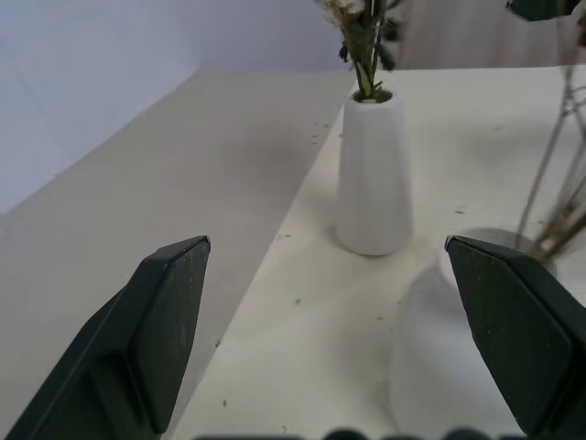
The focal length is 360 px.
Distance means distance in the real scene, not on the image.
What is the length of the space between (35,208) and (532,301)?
23.48 inches

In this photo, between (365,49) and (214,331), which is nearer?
(365,49)

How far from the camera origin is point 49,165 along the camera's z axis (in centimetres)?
54.6

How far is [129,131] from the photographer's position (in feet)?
2.15

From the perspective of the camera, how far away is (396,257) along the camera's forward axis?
1.124ft

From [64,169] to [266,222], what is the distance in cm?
38.3

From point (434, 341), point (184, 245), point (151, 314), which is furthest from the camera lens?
point (434, 341)

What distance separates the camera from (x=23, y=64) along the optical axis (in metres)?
0.49

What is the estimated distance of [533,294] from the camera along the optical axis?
69 millimetres

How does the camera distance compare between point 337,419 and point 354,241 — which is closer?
point 337,419

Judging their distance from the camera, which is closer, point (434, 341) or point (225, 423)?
point (434, 341)

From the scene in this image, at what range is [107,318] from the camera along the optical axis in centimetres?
6.3

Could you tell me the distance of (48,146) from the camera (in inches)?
21.19

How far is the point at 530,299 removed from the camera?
2.71 inches

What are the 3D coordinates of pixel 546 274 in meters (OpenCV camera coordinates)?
(0.052, 0.011, 0.073)

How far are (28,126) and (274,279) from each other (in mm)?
437

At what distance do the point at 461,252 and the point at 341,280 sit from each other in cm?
23.6

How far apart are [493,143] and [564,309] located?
18.42 inches

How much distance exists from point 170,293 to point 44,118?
591 mm

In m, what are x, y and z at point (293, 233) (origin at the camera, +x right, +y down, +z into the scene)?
(0.001, 0.013, 0.386)

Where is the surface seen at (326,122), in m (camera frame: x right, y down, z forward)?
(0.053, -0.156, 0.568)

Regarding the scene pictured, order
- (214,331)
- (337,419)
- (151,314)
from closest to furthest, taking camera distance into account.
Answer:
(151,314), (337,419), (214,331)

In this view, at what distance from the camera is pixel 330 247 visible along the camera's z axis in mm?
362
